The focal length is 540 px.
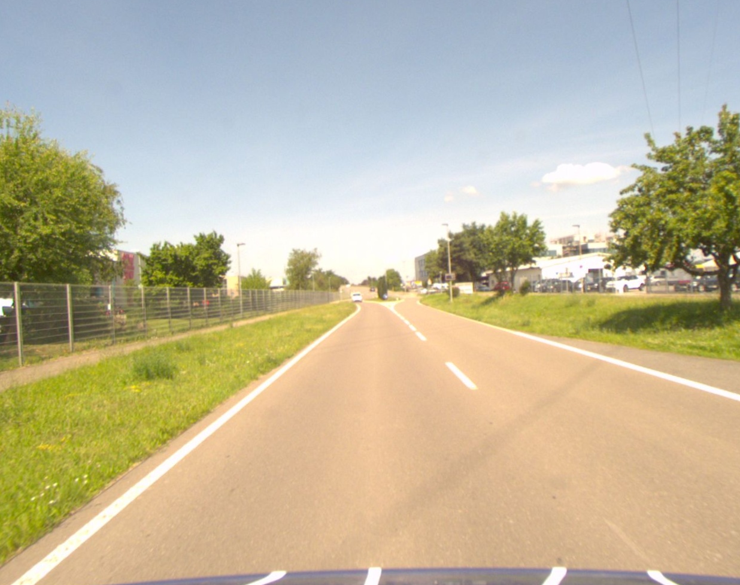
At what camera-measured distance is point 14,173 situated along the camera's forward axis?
1644 cm

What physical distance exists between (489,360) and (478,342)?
4.09 m

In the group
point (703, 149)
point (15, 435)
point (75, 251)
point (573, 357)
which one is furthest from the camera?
point (75, 251)

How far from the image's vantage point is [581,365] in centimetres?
1133

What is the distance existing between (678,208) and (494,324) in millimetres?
10121

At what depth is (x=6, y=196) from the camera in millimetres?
16660

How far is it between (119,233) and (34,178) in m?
10.1

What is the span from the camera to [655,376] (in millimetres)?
9752

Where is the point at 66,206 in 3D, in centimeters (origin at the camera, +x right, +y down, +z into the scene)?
(-977, -275, 1768)

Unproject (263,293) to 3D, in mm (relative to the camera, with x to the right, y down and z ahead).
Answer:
(-8161, 104, 41531)

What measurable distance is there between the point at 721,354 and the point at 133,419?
11.6m

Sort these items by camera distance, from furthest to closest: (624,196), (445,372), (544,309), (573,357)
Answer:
(544,309)
(624,196)
(573,357)
(445,372)

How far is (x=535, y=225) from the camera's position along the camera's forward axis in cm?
3977

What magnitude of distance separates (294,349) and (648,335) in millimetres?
10387

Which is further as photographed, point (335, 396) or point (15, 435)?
point (335, 396)

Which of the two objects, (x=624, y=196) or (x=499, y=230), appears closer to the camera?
(x=624, y=196)

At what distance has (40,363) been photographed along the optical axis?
14271mm

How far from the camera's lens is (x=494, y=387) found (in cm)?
922

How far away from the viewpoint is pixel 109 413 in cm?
808

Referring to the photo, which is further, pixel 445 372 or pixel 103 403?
pixel 445 372

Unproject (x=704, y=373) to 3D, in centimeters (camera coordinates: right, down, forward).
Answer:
(620, 151, 1003)

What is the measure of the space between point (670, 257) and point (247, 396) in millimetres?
11562

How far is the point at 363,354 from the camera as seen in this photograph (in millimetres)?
14451
